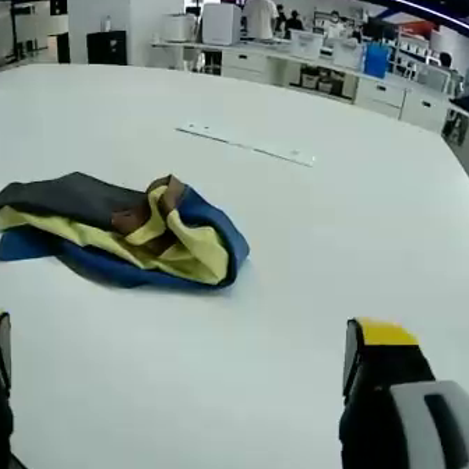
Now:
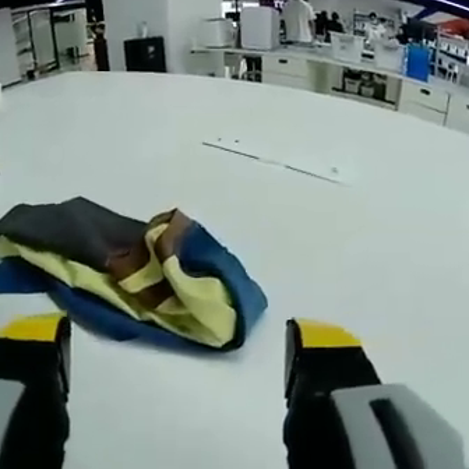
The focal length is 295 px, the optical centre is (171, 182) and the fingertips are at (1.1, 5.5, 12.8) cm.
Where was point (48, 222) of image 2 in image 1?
[51, 192]
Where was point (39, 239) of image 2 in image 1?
[46, 206]
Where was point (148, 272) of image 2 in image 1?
[152, 226]
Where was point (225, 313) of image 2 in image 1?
[220, 254]
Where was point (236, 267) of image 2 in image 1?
[225, 219]
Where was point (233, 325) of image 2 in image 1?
[227, 265]
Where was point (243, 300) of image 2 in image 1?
[233, 244]
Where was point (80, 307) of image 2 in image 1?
[91, 262]
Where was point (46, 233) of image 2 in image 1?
[52, 201]
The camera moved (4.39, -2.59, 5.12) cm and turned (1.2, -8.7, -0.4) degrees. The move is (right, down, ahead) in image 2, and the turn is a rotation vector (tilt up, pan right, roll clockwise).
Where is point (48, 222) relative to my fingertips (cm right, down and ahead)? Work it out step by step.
In image 1: (51, 192)
Lens distortion: small
With the camera's turn undone = (51, 192) rotated by (-1.2, 8.7, 0.4) degrees = (100, 197)
Parallax in x = 100 − 48 = 52 px
Pixels from centre = 100 − 171 = -71 px
Depth = (focal length × move right − pixels from centre × move ahead) ÷ parallax = (295 × 4.39 − (-71) × 5.12) ÷ 52 = (1295.05 − (-363.52)) ÷ 52 = 1658.57 ÷ 52 = 31.9 cm
Right of the camera ≈ -14.4 cm
Down from the camera ≈ 4.6 cm
From the fingertips = (right, down, depth) − fingertips = (-14.4, 4.6, 31.9) − (1.1, 5.5, 12.8) = (-15.5, -0.9, 19.1) cm
Is that point where the fingertips would close? no
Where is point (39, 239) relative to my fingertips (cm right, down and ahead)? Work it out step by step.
In image 1: (46, 206)
Lens distortion: noticeable, but triangulation still works here
With the camera's turn undone = (46, 206) rotated by (-1.2, 8.7, 0.4) degrees = (96, 210)
Parallax in x = 96 − 39 = 57 px
Pixels from centre = 96 − 171 = -75 px
Depth = (focal length × move right − pixels from centre × move ahead) ÷ parallax = (295 × 4.39 − (-75) × 5.12) ÷ 57 = (1295.05 − (-384)) ÷ 57 = 1679.05 ÷ 57 = 29.5 cm
Right of the camera ≈ -14.4 cm
Down from the camera ≈ 6.2 cm
From the fingertips = (right, down, depth) − fingertips = (-14.4, 6.2, 29.5) − (1.1, 5.5, 12.8) = (-15.5, 0.7, 16.7) cm
Is that point where the fingertips would close? no
